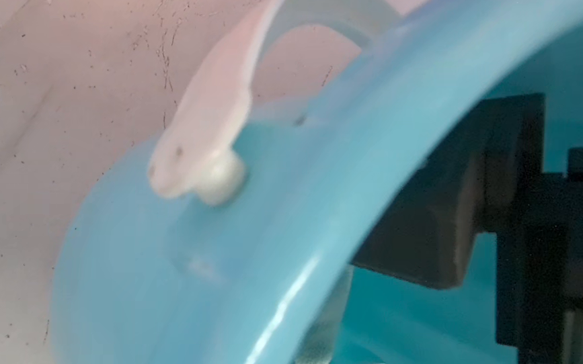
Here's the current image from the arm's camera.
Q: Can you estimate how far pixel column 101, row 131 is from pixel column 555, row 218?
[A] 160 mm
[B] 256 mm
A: B
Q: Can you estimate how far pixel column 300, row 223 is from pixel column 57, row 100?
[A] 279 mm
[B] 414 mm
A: A
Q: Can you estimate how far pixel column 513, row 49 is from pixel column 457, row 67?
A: 10 mm.
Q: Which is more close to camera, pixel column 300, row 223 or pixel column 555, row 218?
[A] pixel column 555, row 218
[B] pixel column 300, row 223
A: B
